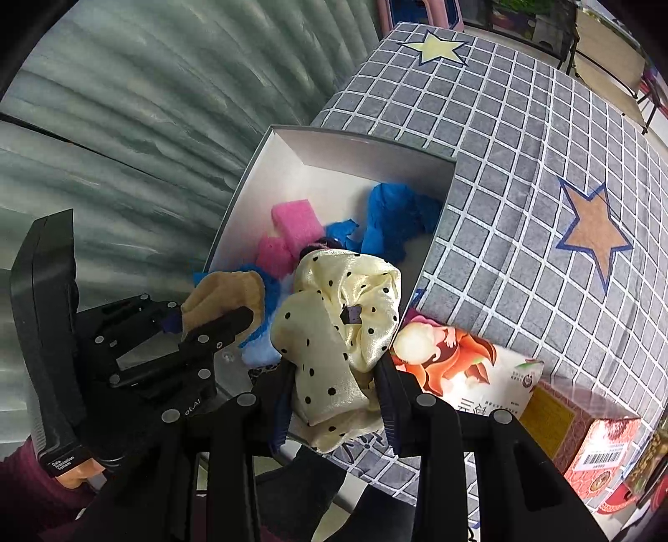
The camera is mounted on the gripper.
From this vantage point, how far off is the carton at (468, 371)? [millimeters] 189
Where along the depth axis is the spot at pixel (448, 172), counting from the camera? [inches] 7.7
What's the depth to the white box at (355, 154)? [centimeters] 24.6
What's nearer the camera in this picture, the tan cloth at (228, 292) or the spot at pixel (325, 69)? tan cloth at (228, 292)
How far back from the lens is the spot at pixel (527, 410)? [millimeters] 168
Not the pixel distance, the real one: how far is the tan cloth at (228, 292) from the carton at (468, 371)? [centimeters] 20.0
